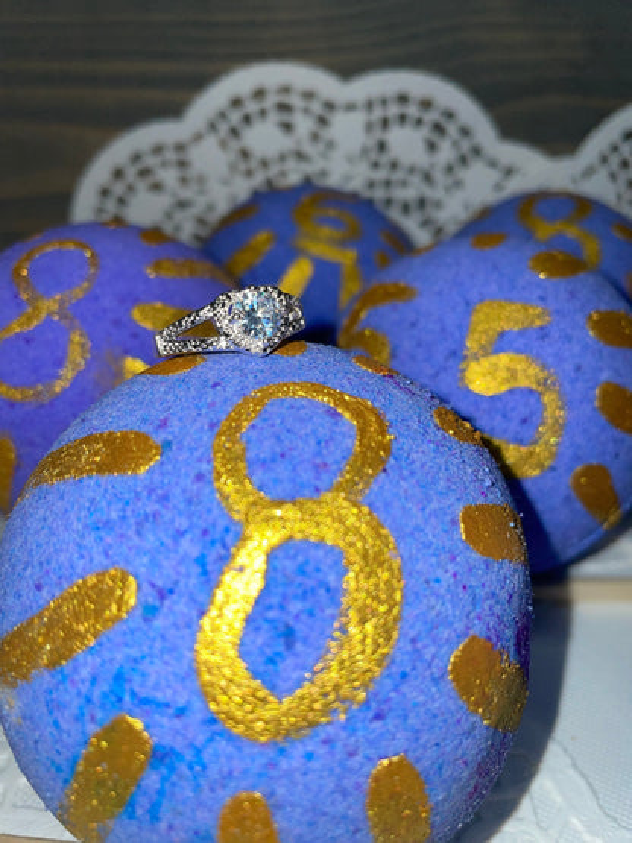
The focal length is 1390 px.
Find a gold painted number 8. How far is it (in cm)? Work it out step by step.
Location: (251, 568)
Opposite edges: (281, 738), (321, 386)
Apparent span = √((321 − 281)² + (738 − 386)²) = 354 px
True span ≈ 4.3 cm
Depth = focal length × true span ÷ apparent span = 1390 × 4.3 ÷ 354 = 16.9 cm
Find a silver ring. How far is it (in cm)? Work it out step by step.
Location: (237, 324)
Opposite edges: (157, 342), (301, 309)
Apparent span = √((301 − 157)² + (342 − 309)²) = 148 px
True span ≈ 2.0 cm
Depth = focal length × true span ÷ apparent span = 1390 × 2.0 ÷ 148 = 18.8 cm
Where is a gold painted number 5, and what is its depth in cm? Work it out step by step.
Location: (514, 377)
Opposite edges: (489, 301), (541, 473)
Apparent span = √((541 − 489)² + (473 − 301)²) = 180 px
True span ≈ 2.9 cm
Depth = focal length × true span ÷ apparent span = 1390 × 2.9 ÷ 180 = 22.4 cm
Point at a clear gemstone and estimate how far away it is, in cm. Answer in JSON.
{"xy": [255, 315], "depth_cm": 18.9}
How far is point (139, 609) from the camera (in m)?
0.168
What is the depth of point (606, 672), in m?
0.230
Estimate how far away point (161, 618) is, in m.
0.167
